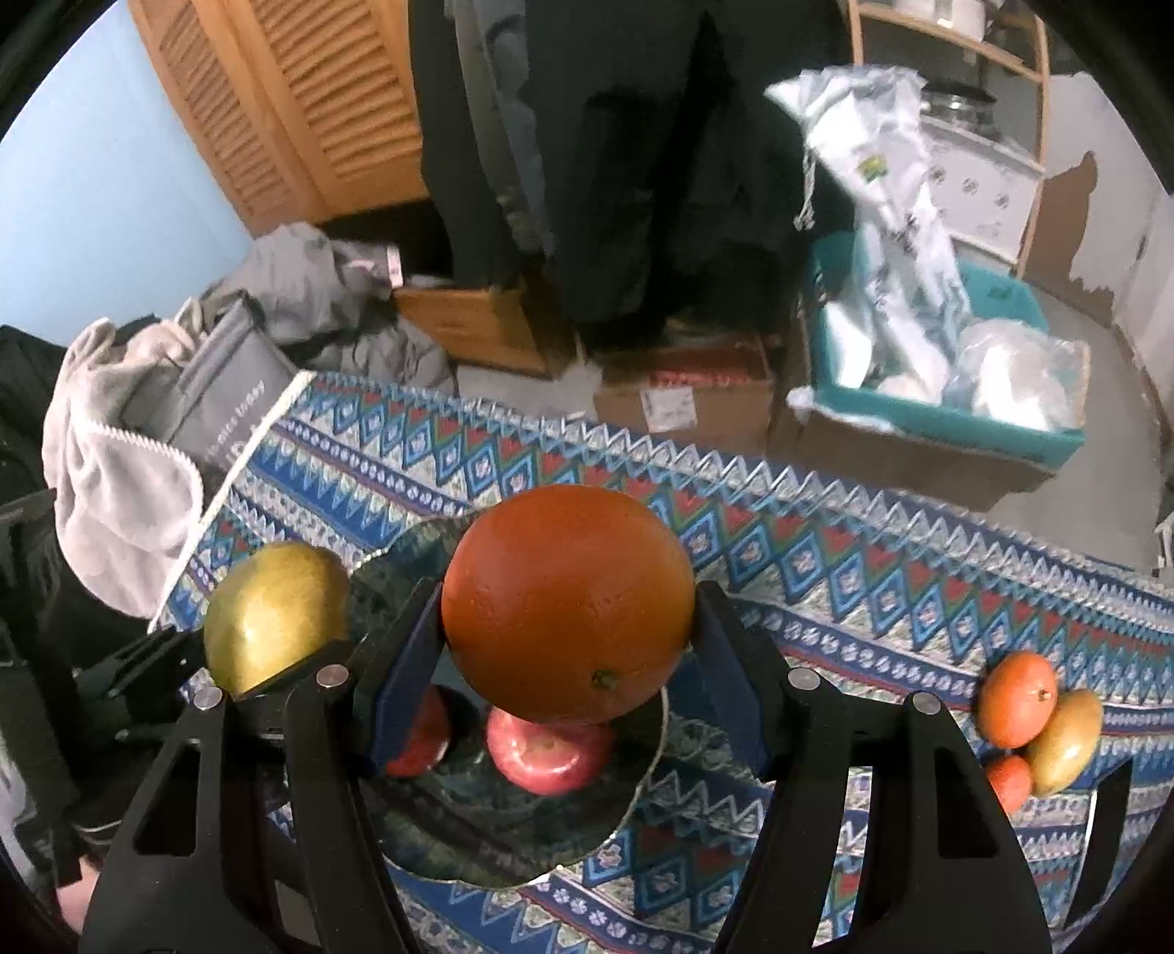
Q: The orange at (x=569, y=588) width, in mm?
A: It's about 59 mm across.
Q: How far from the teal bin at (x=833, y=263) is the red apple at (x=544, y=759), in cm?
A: It's about 54.7 cm.
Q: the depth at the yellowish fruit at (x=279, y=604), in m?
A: 0.141 m.
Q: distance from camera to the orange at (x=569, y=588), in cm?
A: 9.1 cm or so.
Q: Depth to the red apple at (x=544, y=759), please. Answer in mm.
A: 197 mm from the camera.
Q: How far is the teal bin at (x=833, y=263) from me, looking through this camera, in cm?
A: Its depth is about 41.4 cm.
